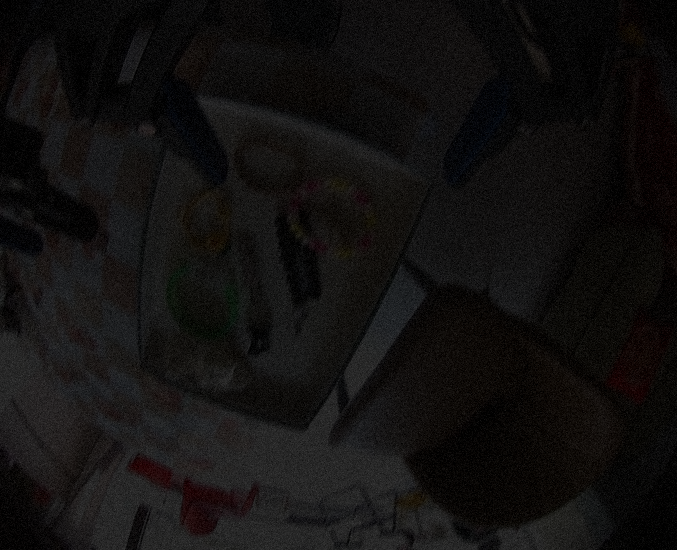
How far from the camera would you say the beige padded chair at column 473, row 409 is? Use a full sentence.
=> In this image, the depth of the beige padded chair at column 473, row 409 is roughly 48.9 cm.
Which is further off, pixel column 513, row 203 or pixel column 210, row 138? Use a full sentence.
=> Between pixel column 513, row 203 and pixel column 210, row 138, the more distant from the lens is pixel column 513, row 203.
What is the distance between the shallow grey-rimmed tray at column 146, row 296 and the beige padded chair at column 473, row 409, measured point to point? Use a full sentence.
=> The estimated distance from the beige padded chair at column 473, row 409 to the shallow grey-rimmed tray at column 146, row 296 is 67.5 cm.
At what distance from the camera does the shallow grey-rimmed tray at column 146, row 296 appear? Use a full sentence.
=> The shallow grey-rimmed tray at column 146, row 296 lies at roughly 21.0 cm from the camera.
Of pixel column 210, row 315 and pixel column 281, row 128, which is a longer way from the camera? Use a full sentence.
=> Of pixel column 210, row 315 and pixel column 281, row 128, the one sitting further away is pixel column 210, row 315.
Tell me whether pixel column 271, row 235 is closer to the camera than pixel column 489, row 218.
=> yes
